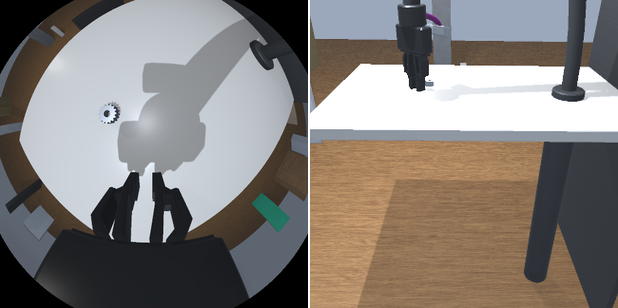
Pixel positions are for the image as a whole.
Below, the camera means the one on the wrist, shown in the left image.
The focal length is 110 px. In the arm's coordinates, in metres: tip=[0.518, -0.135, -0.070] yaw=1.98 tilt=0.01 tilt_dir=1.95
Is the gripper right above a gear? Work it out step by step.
Gear: pixel (106, 113)
Spot straight below the gripper: (146, 172)
Gap right in the image ≈ -0.055 m
Gap up in the image ≈ 0.092 m
Image right, in the arm's axes = (cos(yaw), sin(yaw)) = (cos(1.98), sin(1.98)) = (-0.398, 0.917)
Image up, in the arm's axes = (-sin(yaw), cos(yaw)) = (-0.917, -0.398)
Move = gap right × image right + gap up × image up = -0.055 × (-0.398, 0.917) + 0.092 × (-0.917, -0.398) = (-0.062, -0.087) m
New position = tip + move = (0.518, -0.135) + (-0.062, -0.087) = (0.456, -0.222) m
Distance to move = √((-0.062)² + (-0.087)²) = 0.107 m
Lined up (within 0.02 m)? 0.107 ≥ 0.02, so no
